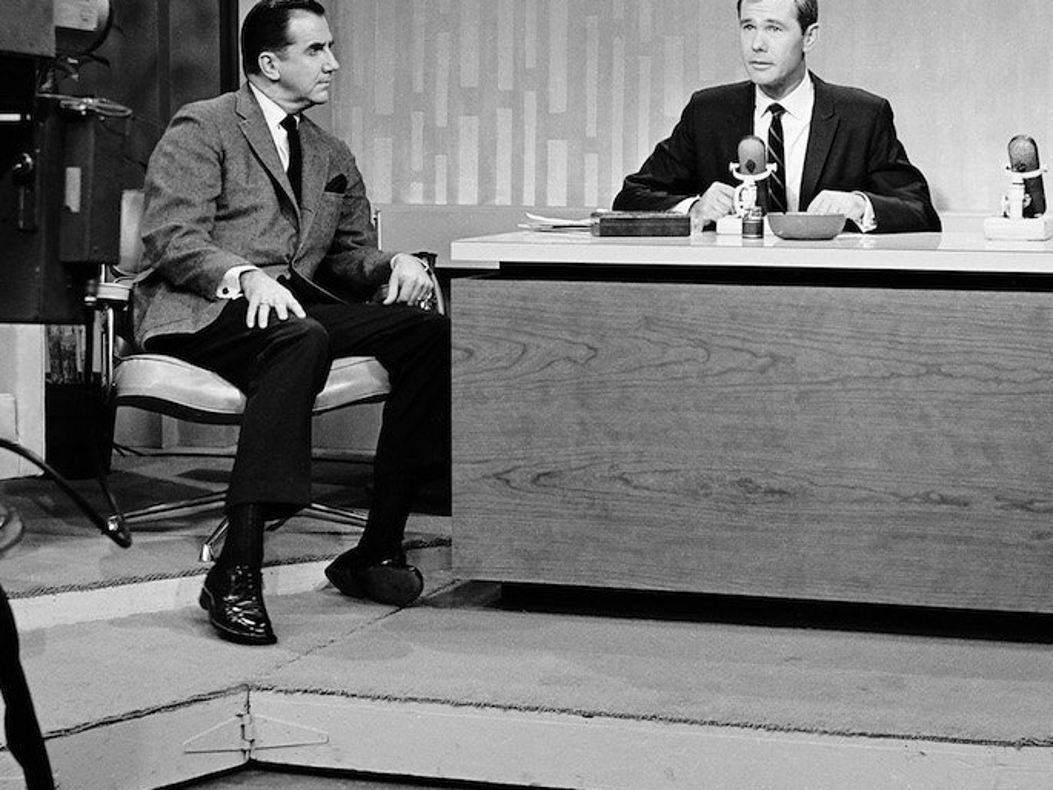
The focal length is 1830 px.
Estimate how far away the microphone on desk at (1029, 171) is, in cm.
333.6
